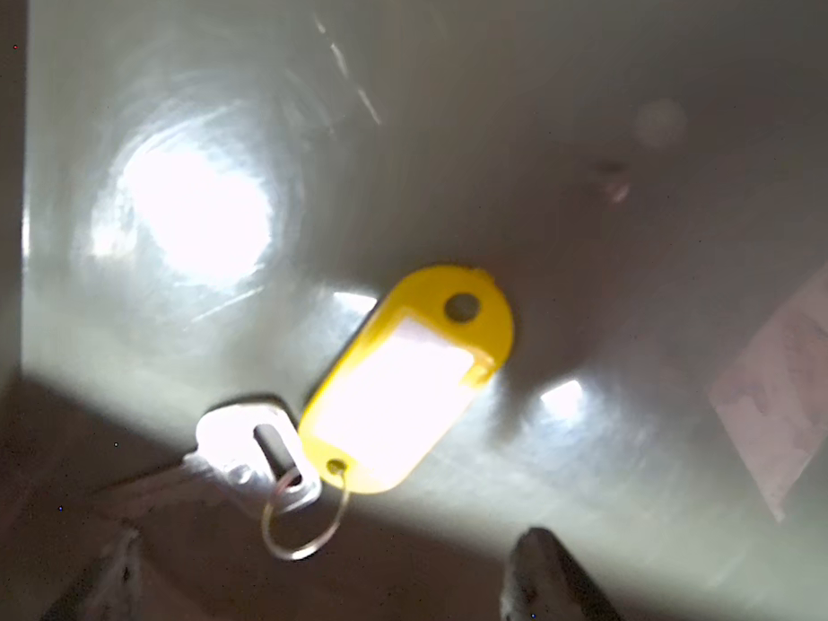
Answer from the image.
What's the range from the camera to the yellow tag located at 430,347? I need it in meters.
0.101 meters
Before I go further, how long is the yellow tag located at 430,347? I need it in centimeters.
4.8 centimeters
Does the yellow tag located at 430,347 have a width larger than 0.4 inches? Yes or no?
yes
